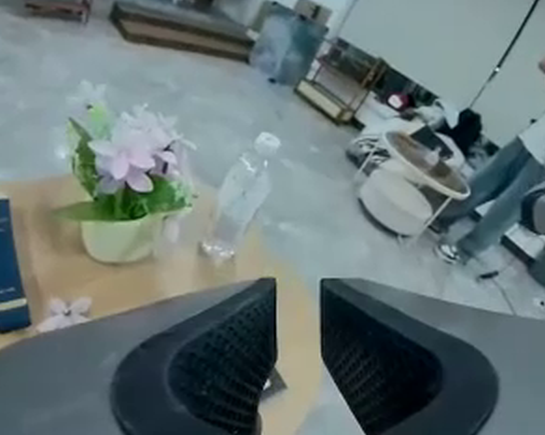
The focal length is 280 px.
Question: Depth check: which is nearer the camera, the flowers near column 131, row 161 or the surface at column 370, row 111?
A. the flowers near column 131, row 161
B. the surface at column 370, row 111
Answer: A

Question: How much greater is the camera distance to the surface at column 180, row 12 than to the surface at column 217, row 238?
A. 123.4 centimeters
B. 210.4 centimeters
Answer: B

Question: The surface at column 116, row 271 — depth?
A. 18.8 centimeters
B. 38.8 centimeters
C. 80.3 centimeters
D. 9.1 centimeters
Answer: B

